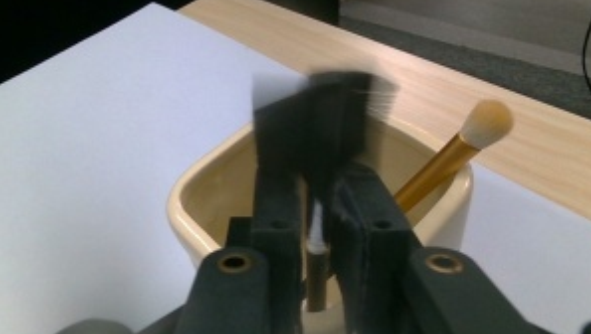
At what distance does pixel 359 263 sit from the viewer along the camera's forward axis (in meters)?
0.077

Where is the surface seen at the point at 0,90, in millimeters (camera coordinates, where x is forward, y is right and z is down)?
(436, -309, -81)

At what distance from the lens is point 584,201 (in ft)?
0.897

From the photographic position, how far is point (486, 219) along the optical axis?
25.0cm

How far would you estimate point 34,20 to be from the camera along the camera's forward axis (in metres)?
0.794

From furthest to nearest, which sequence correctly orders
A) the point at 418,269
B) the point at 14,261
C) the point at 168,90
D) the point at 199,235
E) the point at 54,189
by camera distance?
1. the point at 168,90
2. the point at 54,189
3. the point at 14,261
4. the point at 199,235
5. the point at 418,269

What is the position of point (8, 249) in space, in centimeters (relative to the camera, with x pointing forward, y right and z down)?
(28.6, -19.7, 5.7)

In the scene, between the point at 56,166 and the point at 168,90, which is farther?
the point at 168,90

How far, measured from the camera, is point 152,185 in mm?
307

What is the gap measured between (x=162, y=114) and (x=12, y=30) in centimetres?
62.0

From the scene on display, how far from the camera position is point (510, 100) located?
1.133 feet

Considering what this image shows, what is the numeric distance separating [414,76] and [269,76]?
0.417 ft

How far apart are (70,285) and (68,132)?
162 mm

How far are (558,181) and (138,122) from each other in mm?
316

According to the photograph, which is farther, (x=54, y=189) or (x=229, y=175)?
(x=54, y=189)

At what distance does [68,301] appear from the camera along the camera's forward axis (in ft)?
0.827

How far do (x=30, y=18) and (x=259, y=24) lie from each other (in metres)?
0.561

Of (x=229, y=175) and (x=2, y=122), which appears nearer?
(x=229, y=175)

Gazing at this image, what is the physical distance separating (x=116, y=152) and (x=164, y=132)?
0.041 meters

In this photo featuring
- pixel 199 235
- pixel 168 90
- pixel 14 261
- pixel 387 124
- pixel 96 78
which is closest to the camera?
pixel 199 235

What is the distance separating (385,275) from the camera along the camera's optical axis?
76 millimetres

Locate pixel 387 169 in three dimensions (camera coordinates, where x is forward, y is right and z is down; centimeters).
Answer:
(17.0, 3.5, 0.1)

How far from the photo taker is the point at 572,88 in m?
1.277
